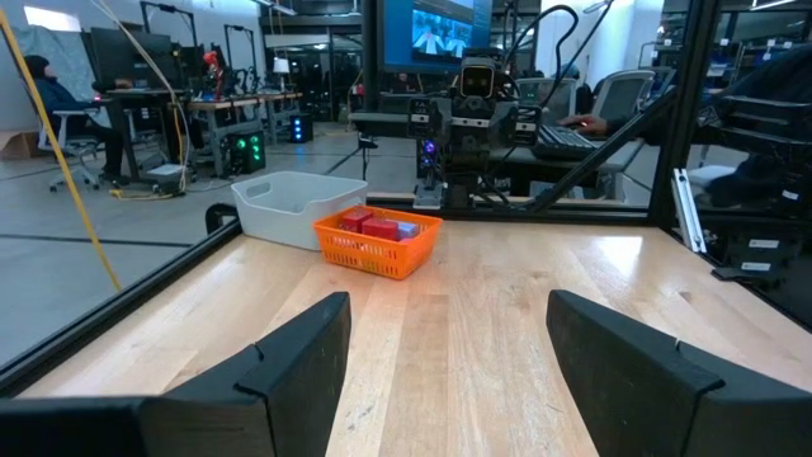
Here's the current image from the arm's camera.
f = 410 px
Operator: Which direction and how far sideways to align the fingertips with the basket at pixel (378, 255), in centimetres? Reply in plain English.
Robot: To line the gripper up with the basket at pixel (378, 255), it needs to move 5.1 cm to the left.
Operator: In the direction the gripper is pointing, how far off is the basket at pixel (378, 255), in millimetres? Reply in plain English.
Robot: Along where the gripper points, the separation between its tips and the basket at pixel (378, 255) is 386 mm.
